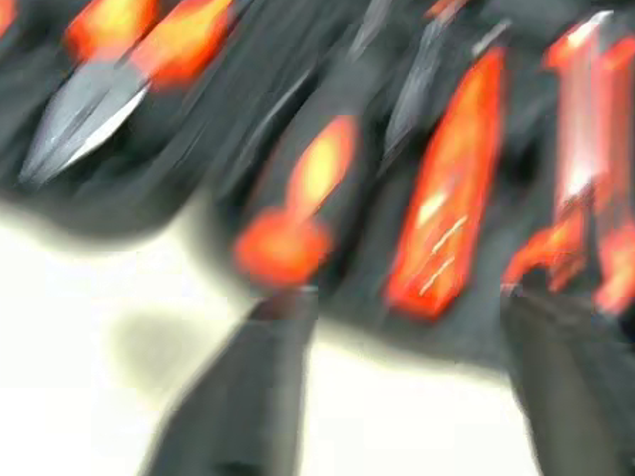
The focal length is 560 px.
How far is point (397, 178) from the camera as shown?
0.565 feet

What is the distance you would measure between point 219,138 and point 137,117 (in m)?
0.028

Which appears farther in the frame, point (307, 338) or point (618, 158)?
point (618, 158)

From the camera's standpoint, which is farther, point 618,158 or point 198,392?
point 618,158

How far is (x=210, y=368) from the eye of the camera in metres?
0.076

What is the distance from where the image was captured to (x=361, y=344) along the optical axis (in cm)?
15.7

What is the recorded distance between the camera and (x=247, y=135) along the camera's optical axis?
166 mm

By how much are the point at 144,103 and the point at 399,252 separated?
0.287 ft

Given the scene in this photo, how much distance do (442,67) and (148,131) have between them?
10.1cm

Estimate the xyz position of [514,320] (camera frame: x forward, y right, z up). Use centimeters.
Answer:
(10.6, 3.8, -1.6)

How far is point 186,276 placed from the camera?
16.3 cm

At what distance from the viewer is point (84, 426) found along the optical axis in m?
0.140

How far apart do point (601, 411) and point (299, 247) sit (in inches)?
3.55

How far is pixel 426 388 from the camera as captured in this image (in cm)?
15.1

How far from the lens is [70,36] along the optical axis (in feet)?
0.612

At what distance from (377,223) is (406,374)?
4.3cm

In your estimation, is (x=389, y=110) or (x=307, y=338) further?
(x=389, y=110)

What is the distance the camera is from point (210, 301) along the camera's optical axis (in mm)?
160

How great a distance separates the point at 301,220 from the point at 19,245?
8.2 centimetres

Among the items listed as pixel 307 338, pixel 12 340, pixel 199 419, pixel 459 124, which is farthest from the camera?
pixel 459 124

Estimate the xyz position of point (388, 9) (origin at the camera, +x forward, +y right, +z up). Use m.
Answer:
(0.213, 0.027, 0.084)

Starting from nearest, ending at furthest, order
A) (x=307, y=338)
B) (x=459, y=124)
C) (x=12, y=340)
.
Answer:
(x=307, y=338)
(x=12, y=340)
(x=459, y=124)

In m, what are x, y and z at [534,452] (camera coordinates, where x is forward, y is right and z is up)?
(0.079, 0.032, -0.032)
